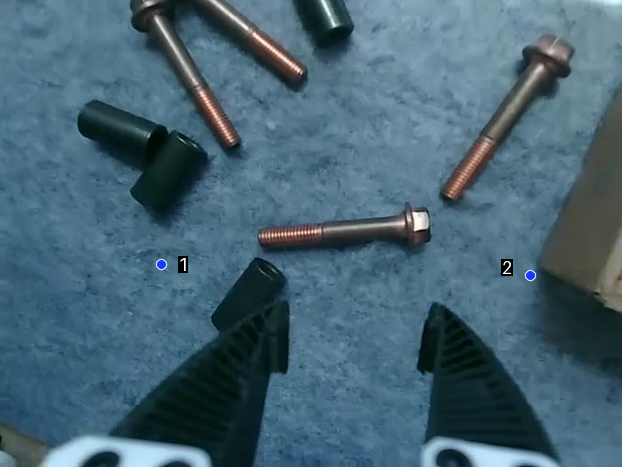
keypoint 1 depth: 20.8 cm
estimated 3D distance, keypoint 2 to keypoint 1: 16.6 cm
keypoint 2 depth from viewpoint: 18.8 cm
